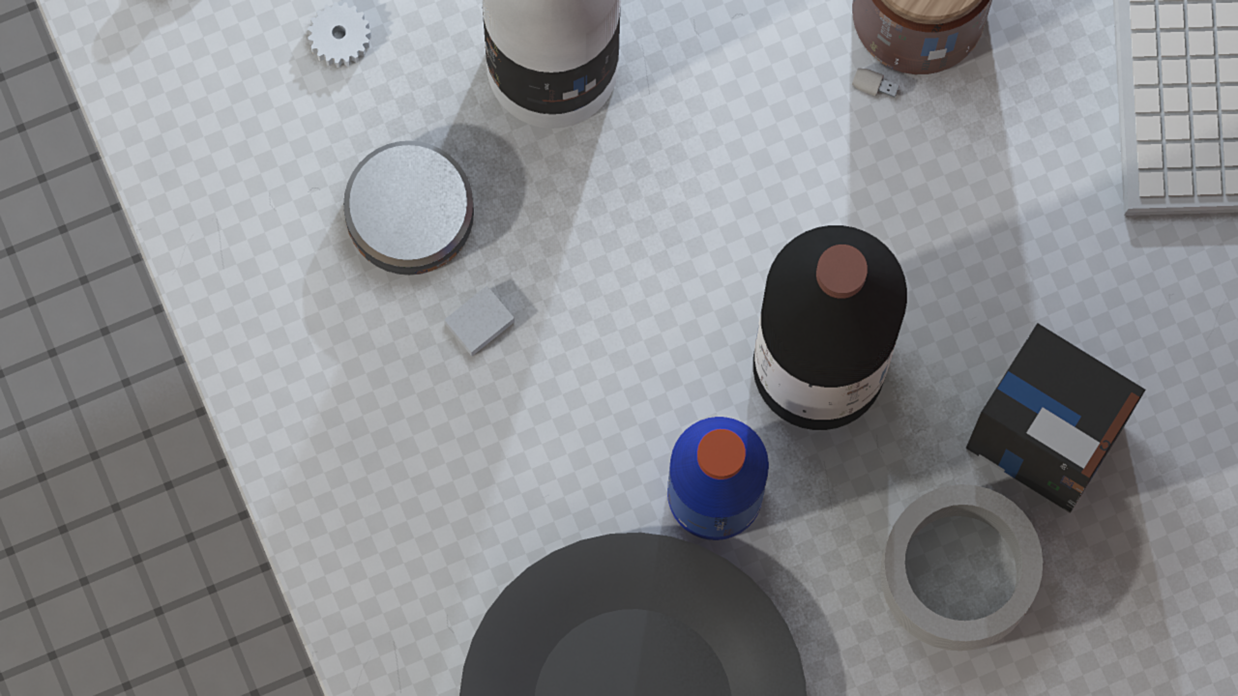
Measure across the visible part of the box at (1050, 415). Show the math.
True span ≈ 8.0 cm
Endpoints: (999, 384), (1108, 451)
Span in the image = √((1108 - 999)² + (451 - 384)²) = 128 px
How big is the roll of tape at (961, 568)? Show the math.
True span ≈ 10.7 cm
Endpoints: (928, 643), (995, 492)
Span in the image = √((995 - 928)² + (643 - 492)²) = 165 px
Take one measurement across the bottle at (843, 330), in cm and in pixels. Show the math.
True span ≈ 8.5 cm
Endpoints: (761, 315), (897, 340)
Span in the image = √((897 - 761)² + (340 - 315)²) = 138 px
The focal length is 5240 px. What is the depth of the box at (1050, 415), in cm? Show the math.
Distance = focal length · true span / span in the image = 5240 · 8.0 / 128 = 327.5 cm
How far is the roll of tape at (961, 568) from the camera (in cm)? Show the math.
Distance = focal length · true span / span in the image = 5240 · 10.7 / 165 = 339.8 cm
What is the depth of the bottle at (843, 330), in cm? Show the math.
Distance = focal length · true span / span in the image = 5240 · 8.5 / 138 = 322.8 cm
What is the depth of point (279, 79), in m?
3.49
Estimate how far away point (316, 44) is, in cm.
348.1
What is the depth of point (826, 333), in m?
3.20
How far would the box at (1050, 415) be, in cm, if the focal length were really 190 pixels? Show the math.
Distance = focal length · true span / span in the image = 190 · 8.0 / 128 = 11.9 cm
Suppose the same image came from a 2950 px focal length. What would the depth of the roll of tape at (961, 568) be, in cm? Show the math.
Distance = focal length · true span / span in the image = 2950 · 10.7 / 165 = 191.3 cm
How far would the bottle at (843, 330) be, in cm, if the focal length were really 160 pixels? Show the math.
Distance = focal length · true span / span in the image = 160 · 8.5 / 138 = 9.9 cm
